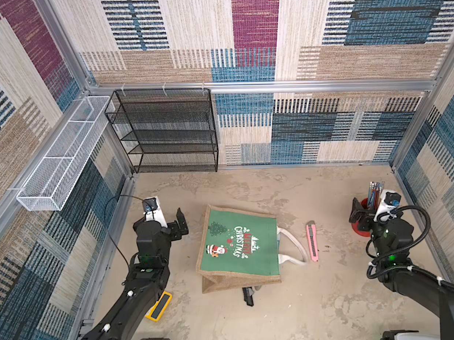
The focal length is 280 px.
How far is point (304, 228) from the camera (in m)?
1.02
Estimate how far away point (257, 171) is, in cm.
121.2
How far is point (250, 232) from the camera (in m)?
0.92
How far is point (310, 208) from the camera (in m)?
1.11
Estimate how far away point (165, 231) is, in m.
0.65
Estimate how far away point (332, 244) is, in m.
0.99
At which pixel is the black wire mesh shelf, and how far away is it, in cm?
(150, 129), 113.0 cm
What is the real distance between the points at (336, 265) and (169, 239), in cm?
55.4
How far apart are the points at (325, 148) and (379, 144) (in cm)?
23.1
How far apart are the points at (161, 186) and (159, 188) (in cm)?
1.2
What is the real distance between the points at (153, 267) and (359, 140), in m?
0.96
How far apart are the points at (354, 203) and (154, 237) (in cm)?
59.0
